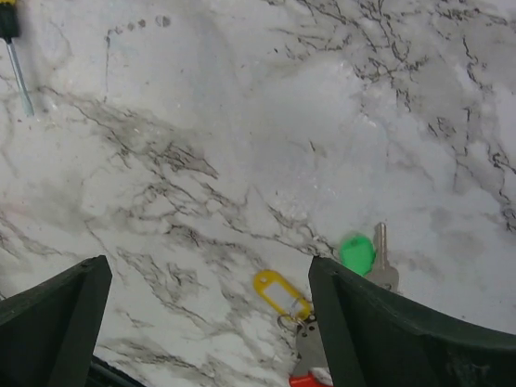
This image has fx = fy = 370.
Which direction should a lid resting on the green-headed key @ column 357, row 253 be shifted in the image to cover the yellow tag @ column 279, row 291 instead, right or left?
left
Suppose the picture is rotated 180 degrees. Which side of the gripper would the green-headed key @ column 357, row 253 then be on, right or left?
left
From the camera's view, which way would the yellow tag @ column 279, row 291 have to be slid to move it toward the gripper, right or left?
left
